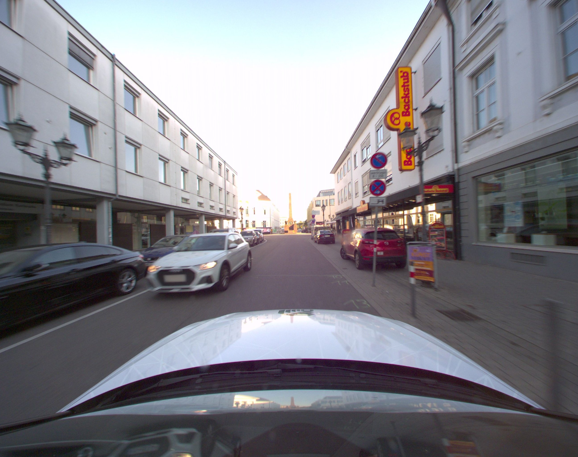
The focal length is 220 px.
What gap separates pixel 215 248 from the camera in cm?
617

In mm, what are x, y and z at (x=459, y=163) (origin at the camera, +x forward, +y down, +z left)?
(8941, -2602, -6892)

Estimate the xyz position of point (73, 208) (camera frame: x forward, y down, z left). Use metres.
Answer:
(13.66, -1.14, 13.88)

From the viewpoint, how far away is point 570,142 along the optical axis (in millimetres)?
5373

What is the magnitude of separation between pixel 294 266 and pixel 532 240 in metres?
7.60

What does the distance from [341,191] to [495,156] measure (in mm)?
25652

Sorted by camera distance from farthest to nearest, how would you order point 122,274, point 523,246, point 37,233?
point 37,233 → point 523,246 → point 122,274

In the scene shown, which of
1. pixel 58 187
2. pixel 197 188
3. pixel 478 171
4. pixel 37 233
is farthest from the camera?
pixel 197 188

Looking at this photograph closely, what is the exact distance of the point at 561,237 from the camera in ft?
27.3

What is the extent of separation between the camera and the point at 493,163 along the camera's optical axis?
746 centimetres

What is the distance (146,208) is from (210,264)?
1571 cm

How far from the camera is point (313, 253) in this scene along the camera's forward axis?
1331cm

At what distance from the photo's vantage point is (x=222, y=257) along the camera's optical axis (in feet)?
18.3

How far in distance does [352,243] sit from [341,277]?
2.55m

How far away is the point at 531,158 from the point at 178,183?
21.6 metres

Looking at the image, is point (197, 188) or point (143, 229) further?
point (197, 188)

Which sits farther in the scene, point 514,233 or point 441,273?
point 514,233

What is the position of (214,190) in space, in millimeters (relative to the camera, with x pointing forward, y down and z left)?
(27413, -4611, 10010)

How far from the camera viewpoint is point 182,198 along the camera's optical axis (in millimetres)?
20160

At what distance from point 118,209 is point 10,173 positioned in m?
9.61

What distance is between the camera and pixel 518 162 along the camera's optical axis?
6650mm

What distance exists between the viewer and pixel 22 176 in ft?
26.9

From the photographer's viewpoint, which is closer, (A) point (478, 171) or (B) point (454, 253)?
(A) point (478, 171)
